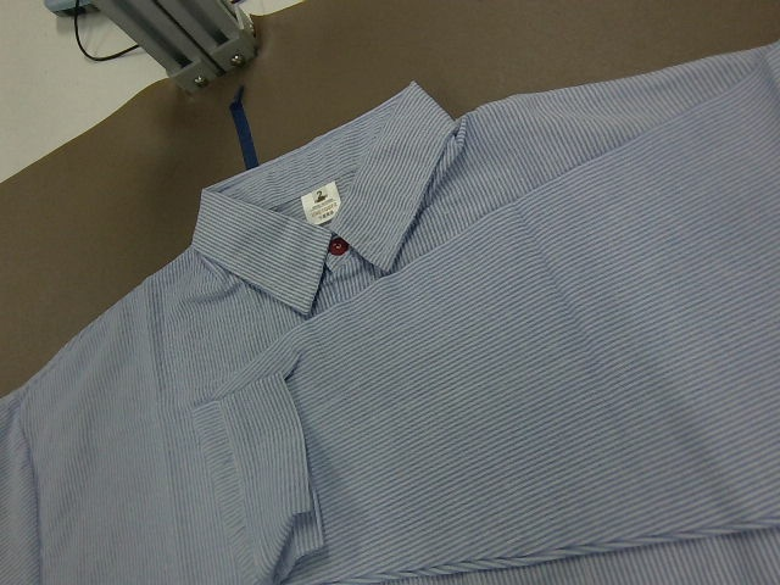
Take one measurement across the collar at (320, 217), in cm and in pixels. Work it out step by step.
Physical size ≈ 15.6 cm
Opposite edges: (225, 266), (440, 157)
Size in the image = √((440 - 225)² + (266 - 157)²) = 241 px
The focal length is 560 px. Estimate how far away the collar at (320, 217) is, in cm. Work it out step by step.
Distance from the camera = focal length × physical size / size in the image = 560 × 15.6 / 241 = 36.2 cm
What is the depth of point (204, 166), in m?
0.414
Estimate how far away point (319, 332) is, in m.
0.339
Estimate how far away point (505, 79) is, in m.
0.348
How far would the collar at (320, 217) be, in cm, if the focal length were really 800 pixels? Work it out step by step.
Distance from the camera = focal length × physical size / size in the image = 800 × 15.6 / 241 = 51.8 cm
